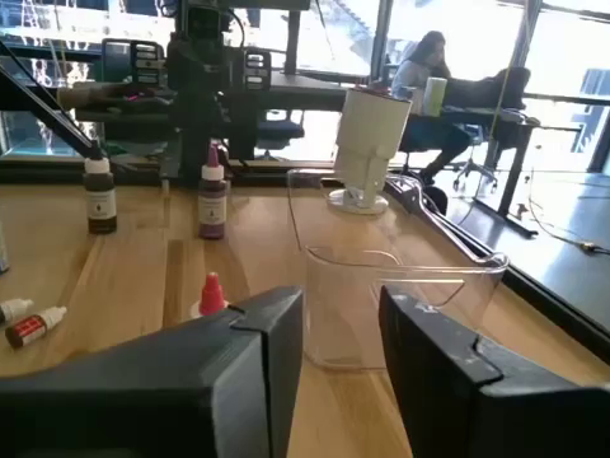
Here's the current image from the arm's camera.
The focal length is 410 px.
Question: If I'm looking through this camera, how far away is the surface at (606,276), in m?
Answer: 2.463m

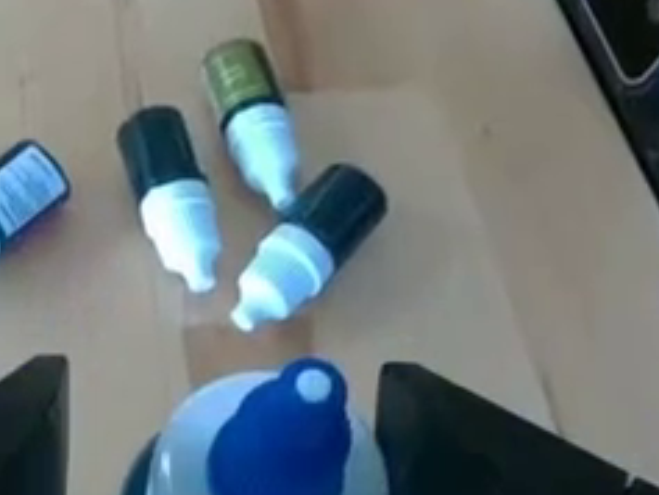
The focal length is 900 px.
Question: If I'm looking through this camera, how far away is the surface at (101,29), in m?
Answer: 0.260m

